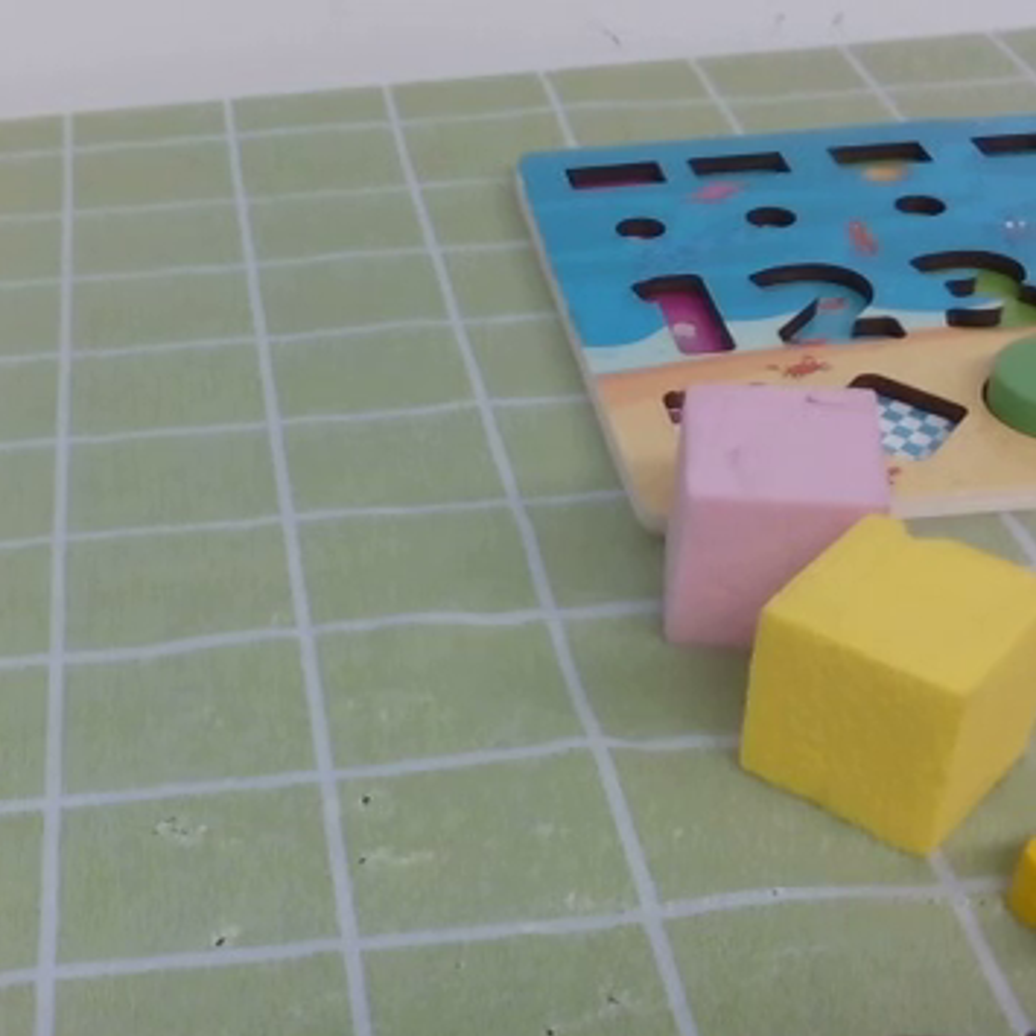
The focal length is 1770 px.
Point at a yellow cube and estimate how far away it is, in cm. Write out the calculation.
Position in the image: (906, 655)
Edges: (841, 815), (948, 540)
Apparent span = √((948 - 841)² + (815 - 540)²) = 295 px
Real span ≈ 5.1 cm
Depth = focal length × real span / apparent span = 1770 × 5.1 / 295 = 30.6 cm
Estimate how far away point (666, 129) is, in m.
0.550
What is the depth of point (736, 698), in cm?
33.7
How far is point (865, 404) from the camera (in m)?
0.342
